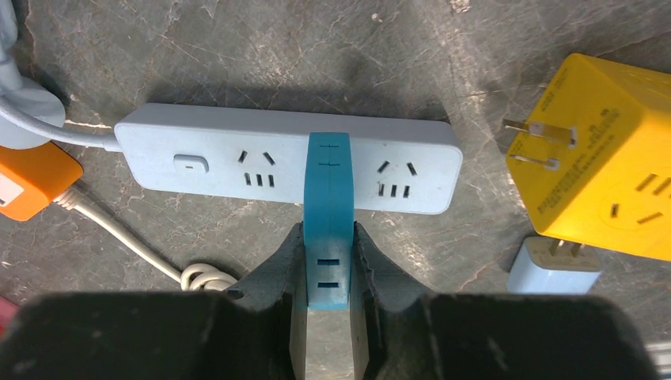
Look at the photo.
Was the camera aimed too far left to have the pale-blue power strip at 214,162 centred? No
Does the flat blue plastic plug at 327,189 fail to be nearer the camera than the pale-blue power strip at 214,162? No
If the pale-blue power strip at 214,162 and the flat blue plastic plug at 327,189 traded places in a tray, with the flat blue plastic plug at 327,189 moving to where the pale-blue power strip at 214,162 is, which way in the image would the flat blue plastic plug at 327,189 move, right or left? Left
